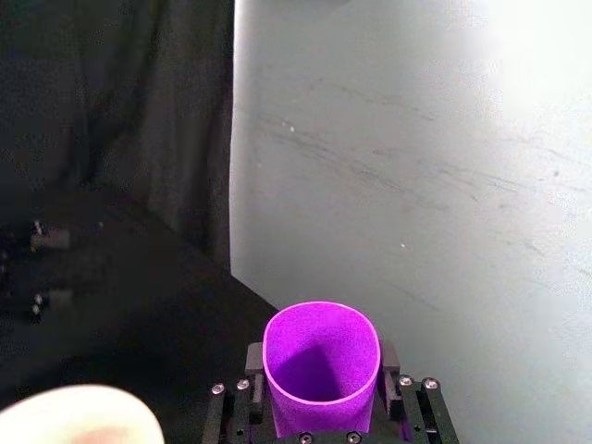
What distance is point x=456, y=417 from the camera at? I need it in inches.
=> Depth: 27.8 inches.
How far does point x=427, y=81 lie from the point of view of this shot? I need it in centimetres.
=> The depth is 60.0 centimetres.
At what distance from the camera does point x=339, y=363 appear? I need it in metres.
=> Close to 0.171 metres.
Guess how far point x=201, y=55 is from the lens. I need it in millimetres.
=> I'd estimate 804 millimetres.
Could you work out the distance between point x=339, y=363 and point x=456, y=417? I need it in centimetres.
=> The distance is about 68.8 centimetres.
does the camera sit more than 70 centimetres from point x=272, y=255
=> yep
